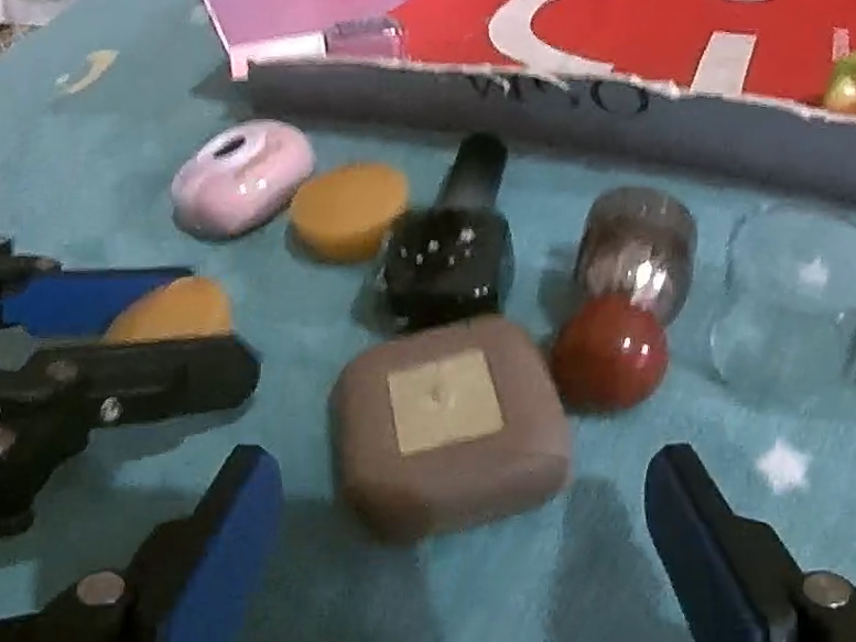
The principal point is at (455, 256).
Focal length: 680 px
Input: Give three numbers, x, y, z, in centimeters: the position of the dark red ball relative to the camera, with axes x right, y down, z forward.
Output: [3.2, 1.7, 14.2]
Input: camera frame is x right, y down, z forward. where is the silvery jar, in centimeters?
Output: [4.2, -0.7, 15.6]
Input: Could you estimate the x, y, z coordinates of the pink tube relative to the camera? I'd like them in centimeters, and the axes are x right, y down, z forward.
Output: [-5.1, -10.3, 26.8]
